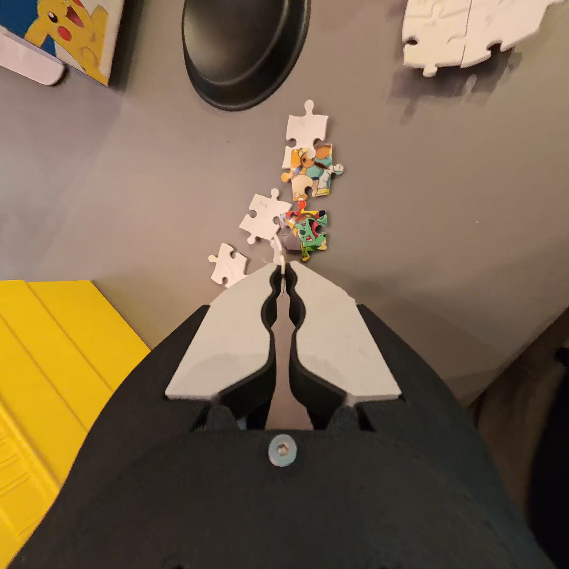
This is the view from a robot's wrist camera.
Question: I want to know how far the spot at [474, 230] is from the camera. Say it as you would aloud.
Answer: One hundred twenty-four millimetres.

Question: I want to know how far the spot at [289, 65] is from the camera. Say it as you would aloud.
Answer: One hundred forty-four millimetres.

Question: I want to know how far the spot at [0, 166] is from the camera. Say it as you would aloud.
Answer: Two hundred seventy-seven millimetres.

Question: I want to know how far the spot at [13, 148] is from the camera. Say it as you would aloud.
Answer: Two hundred sixty-three millimetres.

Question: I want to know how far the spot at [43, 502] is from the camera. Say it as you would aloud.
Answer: Two hundred forty-two millimetres.

